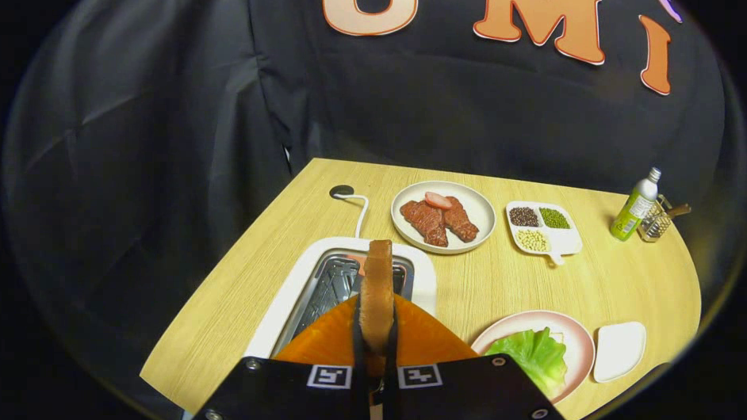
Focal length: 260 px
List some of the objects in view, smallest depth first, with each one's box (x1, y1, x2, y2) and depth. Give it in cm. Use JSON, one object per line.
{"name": "brown cooked meat", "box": [358, 240, 394, 355], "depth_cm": 10.2}
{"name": "white divided dish", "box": [505, 201, 582, 265], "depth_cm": 40.7}
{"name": "brown cooked meat", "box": [400, 200, 448, 247], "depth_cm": 45.9}
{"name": "brown cooked meat", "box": [442, 196, 479, 242], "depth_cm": 47.4}
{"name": "white round plate", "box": [391, 181, 496, 254], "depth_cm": 50.3}

